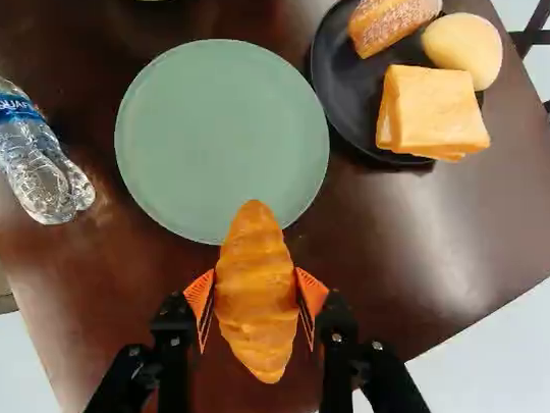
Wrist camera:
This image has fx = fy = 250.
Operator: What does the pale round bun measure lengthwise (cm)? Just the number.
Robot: 11
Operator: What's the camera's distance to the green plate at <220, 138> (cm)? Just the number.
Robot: 30
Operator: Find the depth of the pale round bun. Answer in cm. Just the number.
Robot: 30
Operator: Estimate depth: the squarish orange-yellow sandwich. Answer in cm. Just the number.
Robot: 29
